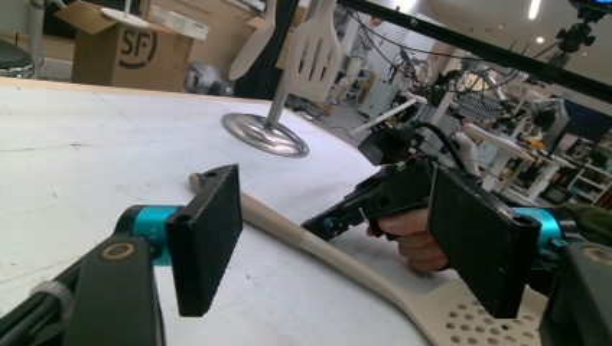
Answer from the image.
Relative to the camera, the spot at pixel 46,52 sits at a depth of 6.6 ft.
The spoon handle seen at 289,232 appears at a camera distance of 0.9 ft.
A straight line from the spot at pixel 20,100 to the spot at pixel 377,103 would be 14.9 ft long.
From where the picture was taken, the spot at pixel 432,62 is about 11.9 ft away.
